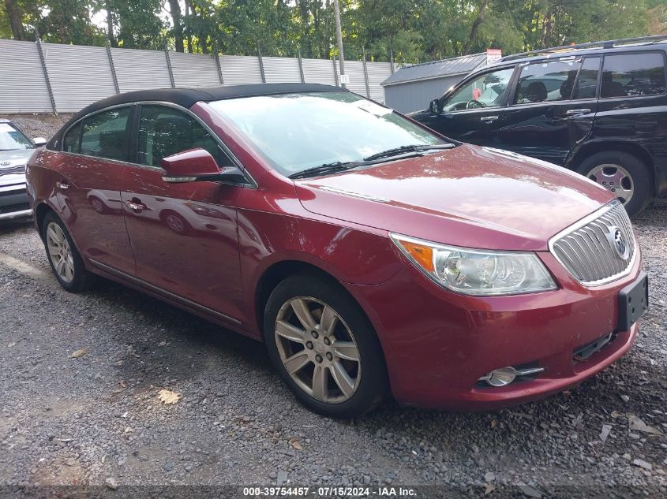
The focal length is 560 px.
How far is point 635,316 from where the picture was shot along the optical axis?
247 centimetres

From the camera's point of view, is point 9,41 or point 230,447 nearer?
point 230,447

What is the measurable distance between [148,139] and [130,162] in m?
0.21

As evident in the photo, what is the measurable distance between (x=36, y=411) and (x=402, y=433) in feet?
6.54

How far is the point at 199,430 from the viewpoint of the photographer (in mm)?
2766

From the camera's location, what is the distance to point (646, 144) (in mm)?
5449

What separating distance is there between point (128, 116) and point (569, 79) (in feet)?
15.3

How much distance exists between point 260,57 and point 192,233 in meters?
26.5

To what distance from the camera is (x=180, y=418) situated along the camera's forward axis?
9.43ft

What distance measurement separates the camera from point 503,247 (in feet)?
7.18

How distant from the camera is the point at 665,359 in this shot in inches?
118

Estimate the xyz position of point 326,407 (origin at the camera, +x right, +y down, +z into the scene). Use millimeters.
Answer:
(-35, 772, 2727)

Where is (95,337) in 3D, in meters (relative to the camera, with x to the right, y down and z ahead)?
(-1.70, 0.63, 3.98)

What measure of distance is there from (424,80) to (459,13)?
18353mm

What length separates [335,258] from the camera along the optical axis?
2420mm

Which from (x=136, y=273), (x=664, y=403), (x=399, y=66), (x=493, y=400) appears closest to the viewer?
(x=493, y=400)

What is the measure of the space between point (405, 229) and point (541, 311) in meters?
0.62

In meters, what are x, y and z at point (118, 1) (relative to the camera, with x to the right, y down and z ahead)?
(-9.79, -11.30, 25.42)

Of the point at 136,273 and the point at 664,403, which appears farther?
the point at 136,273

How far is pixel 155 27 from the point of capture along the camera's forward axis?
2661 centimetres

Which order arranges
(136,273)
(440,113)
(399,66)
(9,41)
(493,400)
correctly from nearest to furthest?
(493,400) → (136,273) → (440,113) → (9,41) → (399,66)

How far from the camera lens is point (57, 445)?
2711 mm

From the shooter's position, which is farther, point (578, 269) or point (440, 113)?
point (440, 113)
